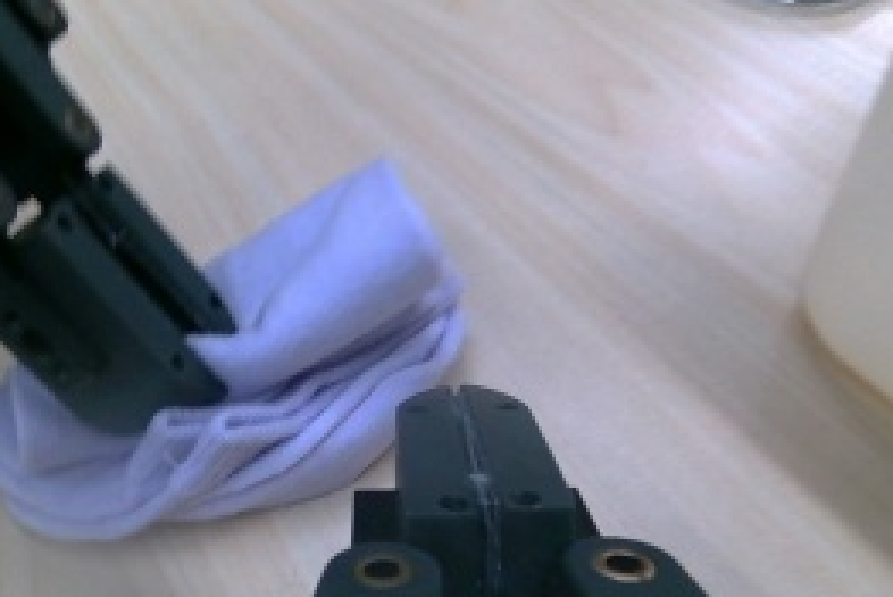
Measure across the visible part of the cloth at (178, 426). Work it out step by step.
Real span ~ 9.6 cm
Edges: (19, 519), (450, 270)
Span in the image = sqrt((450 - 19)**2 + (519 - 270)**2) = 498 px
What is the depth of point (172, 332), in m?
0.12
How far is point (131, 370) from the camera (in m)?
0.12
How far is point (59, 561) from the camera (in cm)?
14.2
